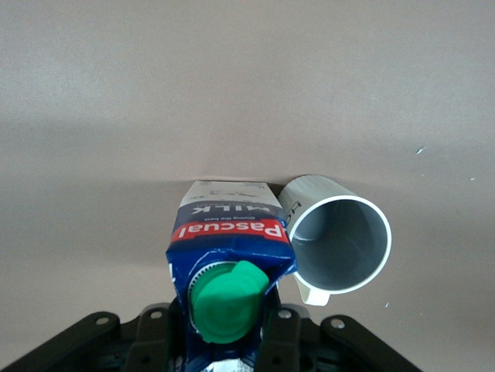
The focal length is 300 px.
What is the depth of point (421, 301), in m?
0.36
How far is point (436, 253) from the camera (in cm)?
34.2
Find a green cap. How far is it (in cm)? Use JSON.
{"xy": [227, 301], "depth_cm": 12.2}
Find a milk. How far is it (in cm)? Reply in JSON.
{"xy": [227, 246], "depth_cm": 13.2}
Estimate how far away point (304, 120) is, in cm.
30.0
